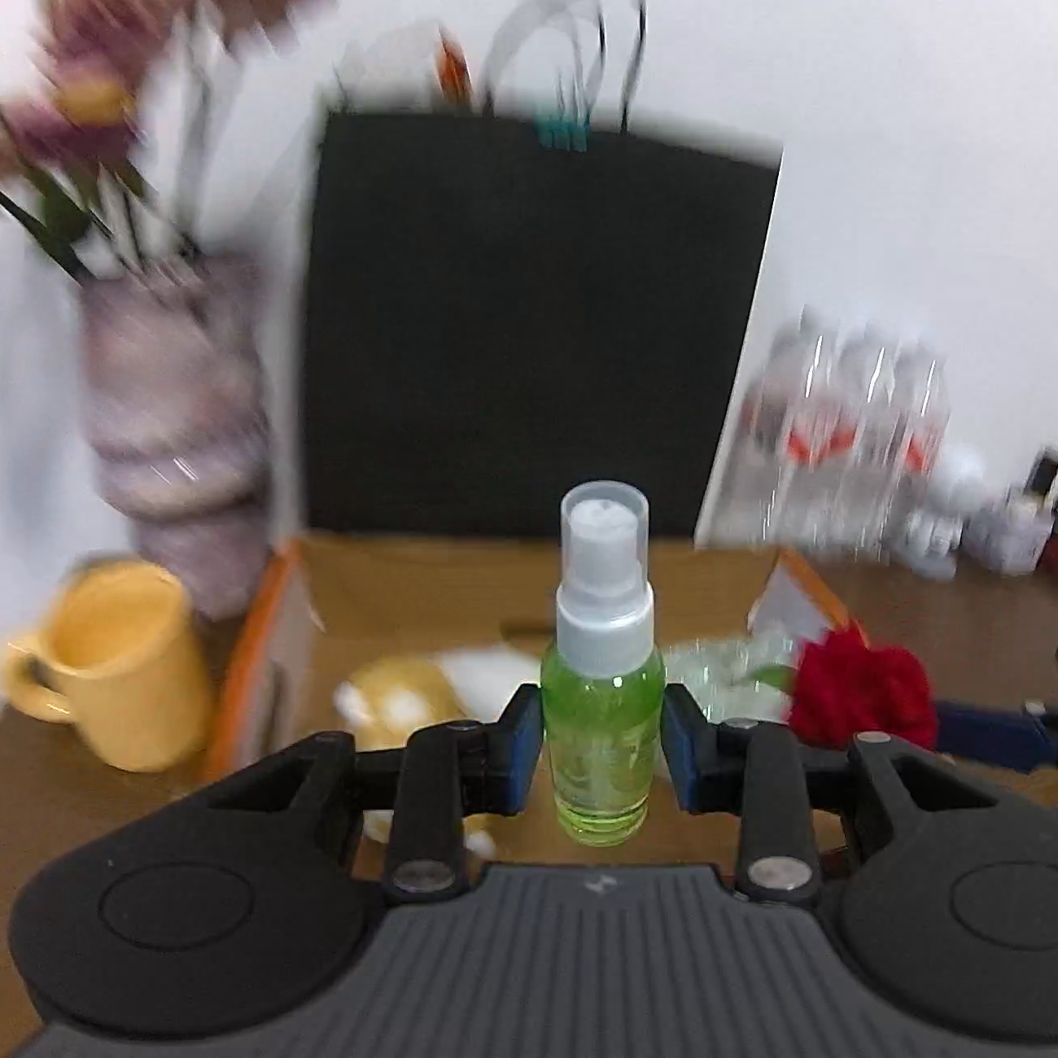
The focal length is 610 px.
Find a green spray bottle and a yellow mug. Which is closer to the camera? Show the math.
Green spray bottle: pixel (603, 666), depth ~ 12.4 cm
Yellow mug: pixel (142, 674), depth ~ 22.6 cm
Depths: 12.4 < 22.6
Closer: green spray bottle
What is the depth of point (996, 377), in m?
0.548
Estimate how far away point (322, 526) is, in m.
0.339
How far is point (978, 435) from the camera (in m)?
0.587
